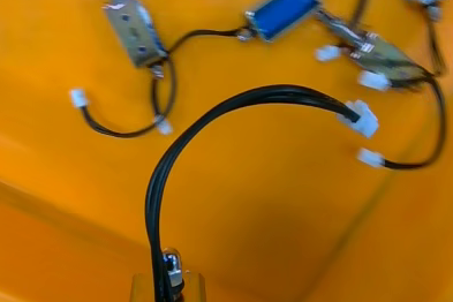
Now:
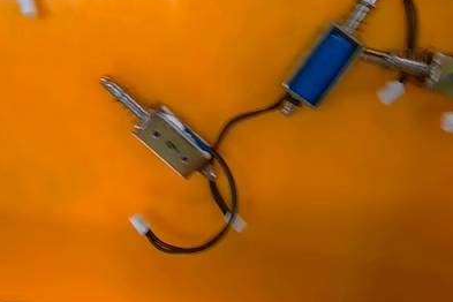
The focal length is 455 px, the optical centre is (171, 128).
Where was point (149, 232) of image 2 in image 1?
[85, 107]
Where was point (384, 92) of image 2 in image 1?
[322, 51]
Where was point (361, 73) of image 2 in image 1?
[309, 31]
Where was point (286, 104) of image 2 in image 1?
[243, 32]
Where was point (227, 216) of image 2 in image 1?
[157, 117]
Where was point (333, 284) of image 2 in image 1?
[224, 206]
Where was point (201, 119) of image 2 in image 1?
[166, 23]
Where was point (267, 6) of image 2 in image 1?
out of view
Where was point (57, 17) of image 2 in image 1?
out of view
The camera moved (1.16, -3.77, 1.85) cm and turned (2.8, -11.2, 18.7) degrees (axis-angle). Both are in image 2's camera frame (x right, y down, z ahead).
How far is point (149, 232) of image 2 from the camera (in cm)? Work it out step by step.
Same point in image 1: (85, 107)
Lens distortion: small
Without the rotation = (85, 107) rotated by (-2.8, 11.2, -18.7) degrees = (175, 143)
Shift in y = 143 - 232 = -89 px
Pixels from centre = 143 - 128 = 15 px
Depth = (focal length * move down - pixels from centre * move ahead) / shift = (455 * (-3.77) - 15 * 1.85) / (-89) = (-1715.35 - 27.75) / (-89) = -1743.1 / (-89) = 19.6 cm
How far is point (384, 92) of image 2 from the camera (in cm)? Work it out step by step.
Same point in image 1: (322, 51)
Lens distortion: small
Without the rotation = (322, 51) rotated by (-2.8, 11.2, -18.7) degrees = (392, 5)
Shift in y = 5 - 92 = -87 px
Pixels from centre = 5 - 128 = -123 px
Depth = (focal length * move down - pixels from centre * move ahead) / shift = (455 * (-3.77) - (-123) * 1.85) / (-87) = (-1715.35 - (-227.55)) / (-87) = -1487.8 / (-87) = 17.1 cm
